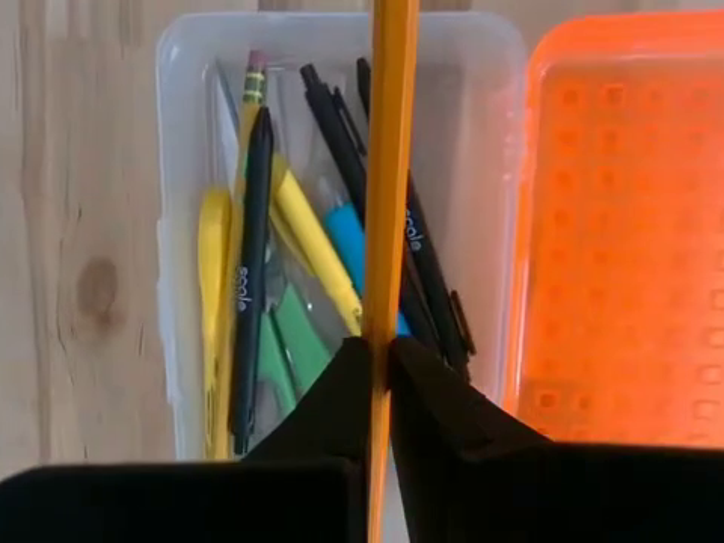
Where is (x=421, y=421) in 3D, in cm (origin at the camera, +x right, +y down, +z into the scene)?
(0.9, 2.2, 7.1)

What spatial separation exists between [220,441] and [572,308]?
0.17 metres

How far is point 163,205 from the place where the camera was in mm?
206

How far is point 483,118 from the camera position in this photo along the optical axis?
0.20 metres

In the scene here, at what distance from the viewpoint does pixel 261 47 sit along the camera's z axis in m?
0.18

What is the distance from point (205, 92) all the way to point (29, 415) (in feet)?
0.56

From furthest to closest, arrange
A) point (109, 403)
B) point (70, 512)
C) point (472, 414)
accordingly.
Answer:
point (109, 403), point (472, 414), point (70, 512)

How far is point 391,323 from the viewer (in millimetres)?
98

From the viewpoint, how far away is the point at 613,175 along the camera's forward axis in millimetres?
215

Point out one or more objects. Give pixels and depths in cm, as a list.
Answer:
- orange lid (659, 227): 21.9 cm
- yellow-orange wooden pencil (391, 181): 8.8 cm
- supply box (187, 91): 19.2 cm
- green-handled scissors (297, 340): 20.5 cm
- black pen (255, 272): 19.8 cm

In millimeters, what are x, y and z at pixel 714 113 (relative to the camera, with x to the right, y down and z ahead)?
(145, -65, 209)

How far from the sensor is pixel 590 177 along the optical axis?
0.21 m

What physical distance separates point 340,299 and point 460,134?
0.283 ft

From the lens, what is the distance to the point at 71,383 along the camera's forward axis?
0.21m

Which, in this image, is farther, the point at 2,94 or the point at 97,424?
the point at 97,424

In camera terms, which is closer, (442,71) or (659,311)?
(442,71)

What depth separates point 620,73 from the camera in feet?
0.67

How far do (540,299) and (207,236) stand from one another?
5.85 inches
